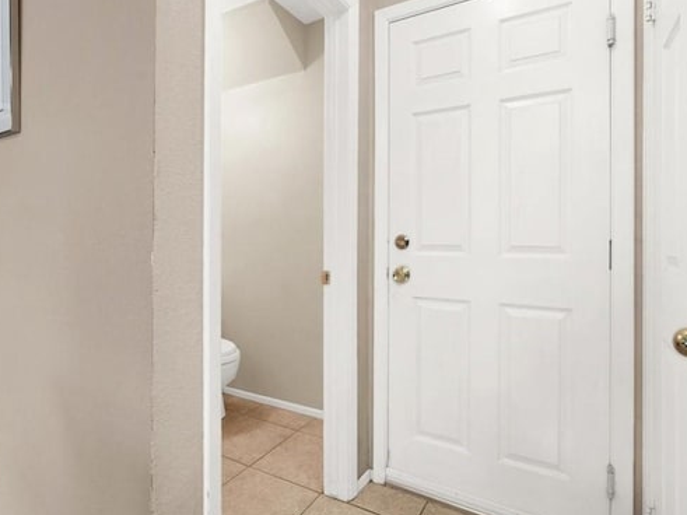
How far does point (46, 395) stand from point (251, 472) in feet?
3.63

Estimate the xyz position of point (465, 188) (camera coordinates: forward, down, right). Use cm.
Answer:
(165, -28, 48)

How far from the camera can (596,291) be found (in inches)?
57.0

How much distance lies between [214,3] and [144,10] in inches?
7.7

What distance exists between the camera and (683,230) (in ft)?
3.38

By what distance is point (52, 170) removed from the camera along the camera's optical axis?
1068mm

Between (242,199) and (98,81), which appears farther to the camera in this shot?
(242,199)

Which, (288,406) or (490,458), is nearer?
(490,458)

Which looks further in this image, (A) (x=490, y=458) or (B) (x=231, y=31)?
(B) (x=231, y=31)

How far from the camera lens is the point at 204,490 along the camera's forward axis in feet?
3.38

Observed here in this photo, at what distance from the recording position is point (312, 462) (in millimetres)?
2036

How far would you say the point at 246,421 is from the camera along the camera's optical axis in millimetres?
2508

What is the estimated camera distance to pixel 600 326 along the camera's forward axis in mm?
1443

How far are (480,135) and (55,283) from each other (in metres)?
1.51

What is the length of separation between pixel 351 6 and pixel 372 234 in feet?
3.12

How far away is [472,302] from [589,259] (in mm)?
428

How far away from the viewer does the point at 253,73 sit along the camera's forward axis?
2.77 metres

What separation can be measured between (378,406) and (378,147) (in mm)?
1148

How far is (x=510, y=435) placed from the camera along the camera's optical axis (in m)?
1.60

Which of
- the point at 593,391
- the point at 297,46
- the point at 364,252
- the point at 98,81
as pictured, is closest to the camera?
the point at 98,81

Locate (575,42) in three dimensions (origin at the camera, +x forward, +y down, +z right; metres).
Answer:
(1.44, -0.74, 0.80)

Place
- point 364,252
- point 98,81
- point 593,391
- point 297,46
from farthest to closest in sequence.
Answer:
point 297,46, point 364,252, point 593,391, point 98,81

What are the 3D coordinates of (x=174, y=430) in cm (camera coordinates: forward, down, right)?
(95, 40, -39)
